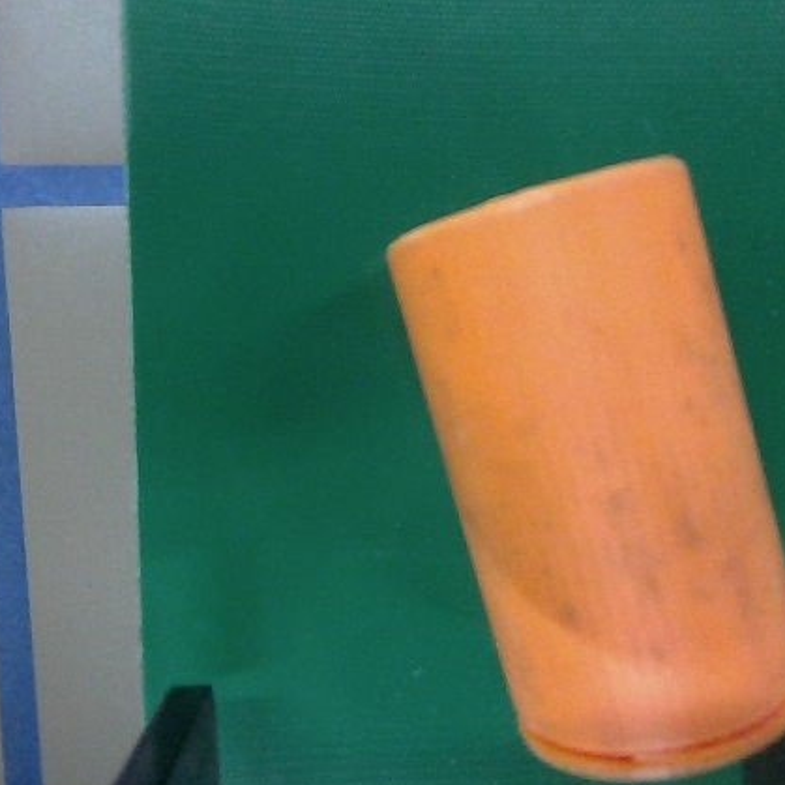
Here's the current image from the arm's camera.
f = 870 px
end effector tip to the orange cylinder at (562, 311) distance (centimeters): 8
